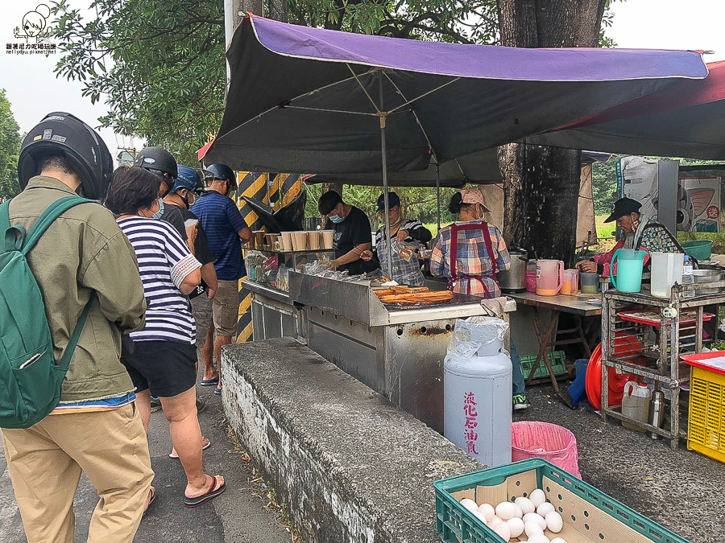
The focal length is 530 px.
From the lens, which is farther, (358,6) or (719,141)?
(358,6)

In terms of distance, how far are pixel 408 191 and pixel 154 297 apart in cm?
1841

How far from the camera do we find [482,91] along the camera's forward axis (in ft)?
12.9

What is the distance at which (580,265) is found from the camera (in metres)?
5.00

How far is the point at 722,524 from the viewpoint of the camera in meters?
2.60

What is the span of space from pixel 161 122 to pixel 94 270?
23.8ft

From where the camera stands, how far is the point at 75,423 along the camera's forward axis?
1.89 m

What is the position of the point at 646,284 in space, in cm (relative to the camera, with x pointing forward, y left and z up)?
(385, -207, -9)

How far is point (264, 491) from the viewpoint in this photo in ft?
10.8

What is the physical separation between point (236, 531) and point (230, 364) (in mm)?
1385

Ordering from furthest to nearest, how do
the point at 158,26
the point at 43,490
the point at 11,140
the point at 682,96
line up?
the point at 11,140
the point at 158,26
the point at 682,96
the point at 43,490

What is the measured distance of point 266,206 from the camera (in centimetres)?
597

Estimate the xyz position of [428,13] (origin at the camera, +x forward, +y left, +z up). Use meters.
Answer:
(8.75, -1.10, 4.29)

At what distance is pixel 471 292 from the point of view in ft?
13.9

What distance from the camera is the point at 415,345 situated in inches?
125

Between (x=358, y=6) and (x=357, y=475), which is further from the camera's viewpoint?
(x=358, y=6)

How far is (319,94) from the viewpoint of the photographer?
4062mm

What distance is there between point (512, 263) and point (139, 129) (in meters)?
7.28

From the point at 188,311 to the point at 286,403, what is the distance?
2.47 feet

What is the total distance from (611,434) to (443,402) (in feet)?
4.50

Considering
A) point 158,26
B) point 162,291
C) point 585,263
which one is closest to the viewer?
point 162,291

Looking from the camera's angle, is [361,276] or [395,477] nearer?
[395,477]

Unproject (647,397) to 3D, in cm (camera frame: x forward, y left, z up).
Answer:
(366, -198, -88)
